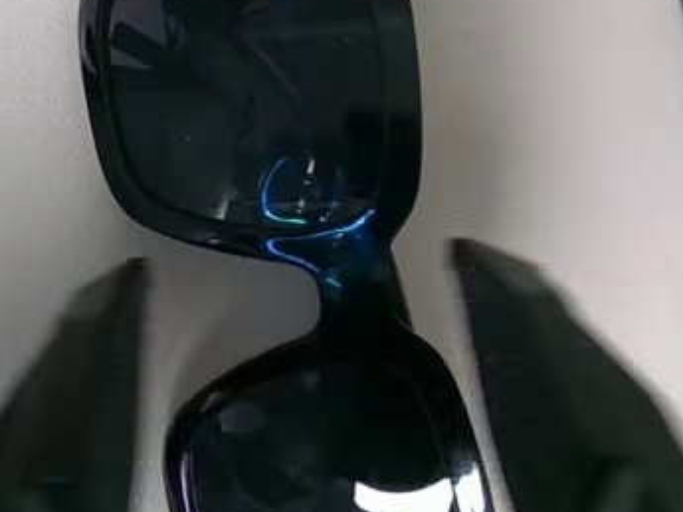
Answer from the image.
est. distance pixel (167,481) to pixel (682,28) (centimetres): 13.8
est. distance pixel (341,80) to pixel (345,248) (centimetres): 2.8
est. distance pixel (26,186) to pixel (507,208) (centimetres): 9.2
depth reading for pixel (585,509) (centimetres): 8.7
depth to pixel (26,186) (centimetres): 13.0
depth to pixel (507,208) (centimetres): 15.9
